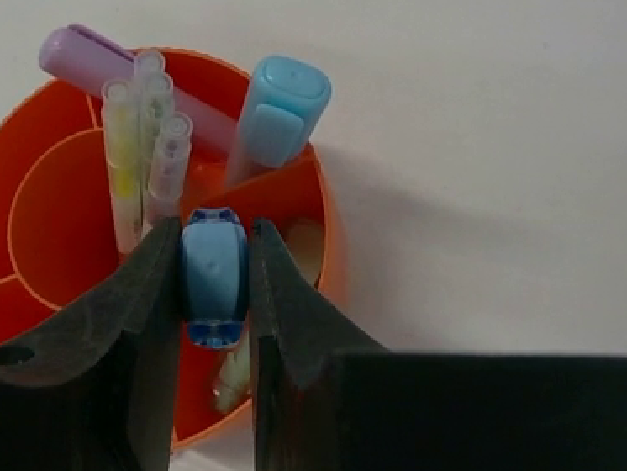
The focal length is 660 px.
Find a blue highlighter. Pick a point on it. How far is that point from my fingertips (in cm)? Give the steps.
Where the fingertips would meet: pixel (215, 236), depth ≈ 14.9 cm
Blue highlighter: pixel (288, 96), depth ≈ 18.7 cm
Forward = object depth - fingertip depth = 18.7 - 14.9 = 3.8 cm
Right of the fingertips ≈ 1.9 cm
Down from the fingertips ≈ -3.5 cm
Distance = √(forward² + right² + down²) = √(3.8² + 1.9² + (-3.5)²) = 5.5 cm
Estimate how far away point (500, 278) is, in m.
0.286
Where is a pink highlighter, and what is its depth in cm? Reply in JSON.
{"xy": [79, 56], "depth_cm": 23.8}
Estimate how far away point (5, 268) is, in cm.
26.3
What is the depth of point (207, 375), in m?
0.228
